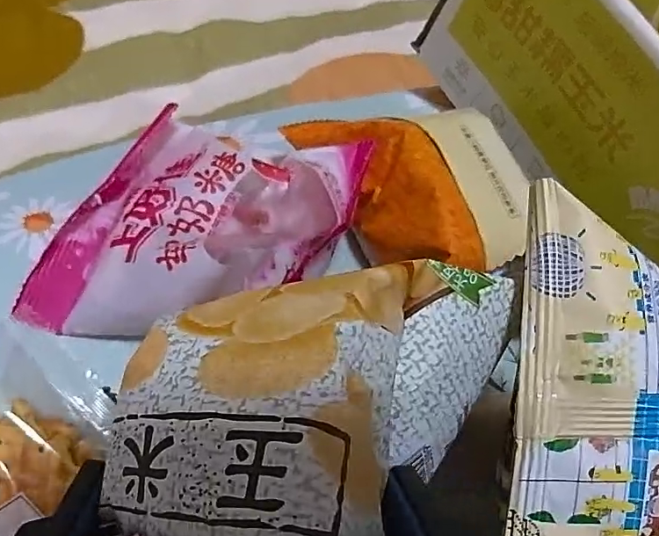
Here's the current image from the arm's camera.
which one closer to camera, the surface at (496, 209) or the surface at (533, 380)? Answer in JSON.
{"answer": "surface at (533, 380)"}
which one closer to camera, the surface at (530, 515) or the surface at (4, 142)? Answer in JSON.
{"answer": "surface at (530, 515)"}
which one closer to camera, the surface at (400, 144) or the surface at (485, 293)? Answer in JSON.
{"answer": "surface at (485, 293)"}
Range to the surface at (488, 99) in centimetres? Answer in JSON.
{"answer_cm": 26.2}
Say how far the surface at (530, 515) is from the surface at (496, 209). I need it in centimetres. Answer in JSON.
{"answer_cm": 11.5}
Checking: how far is the surface at (485, 293) from the surface at (4, 142) in centimetres? Answer in JSON.
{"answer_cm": 41.9}
